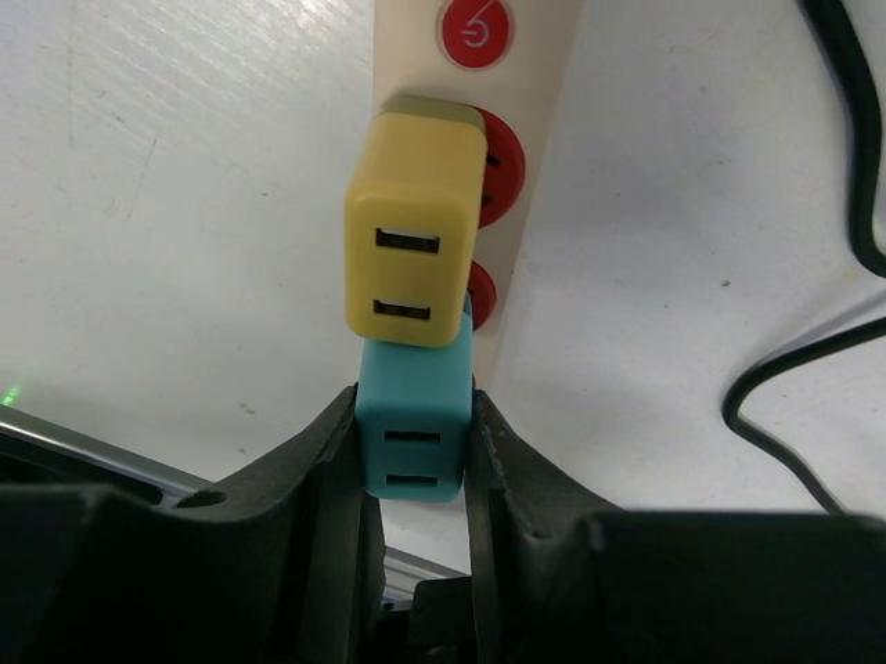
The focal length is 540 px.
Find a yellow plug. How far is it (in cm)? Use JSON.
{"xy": [413, 197], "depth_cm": 9.9}
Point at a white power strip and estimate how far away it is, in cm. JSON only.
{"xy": [515, 40], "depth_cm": 11.9}
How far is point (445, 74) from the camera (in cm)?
12.5
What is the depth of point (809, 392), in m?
0.247
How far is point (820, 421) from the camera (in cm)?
26.2
